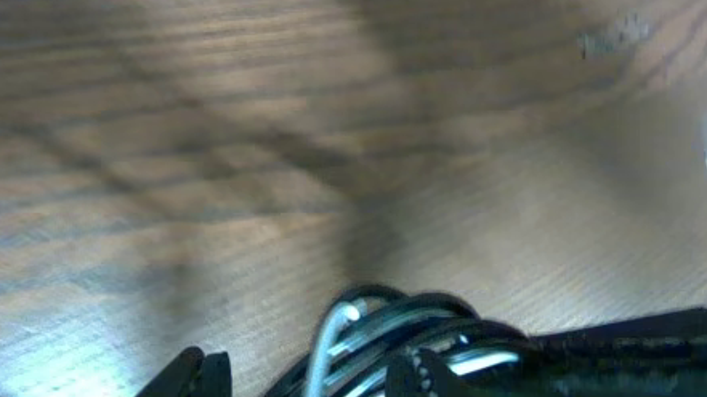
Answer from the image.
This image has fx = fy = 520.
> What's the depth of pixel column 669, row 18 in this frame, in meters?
About 0.401 m from the camera.
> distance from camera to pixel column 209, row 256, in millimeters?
Pixel column 209, row 256 sits about 201 mm away.
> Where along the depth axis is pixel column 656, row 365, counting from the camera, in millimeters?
That's 140 mm.
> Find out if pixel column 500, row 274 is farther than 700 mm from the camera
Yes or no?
no
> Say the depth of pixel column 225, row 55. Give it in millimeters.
Around 207 mm.
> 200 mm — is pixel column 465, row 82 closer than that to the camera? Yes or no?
no
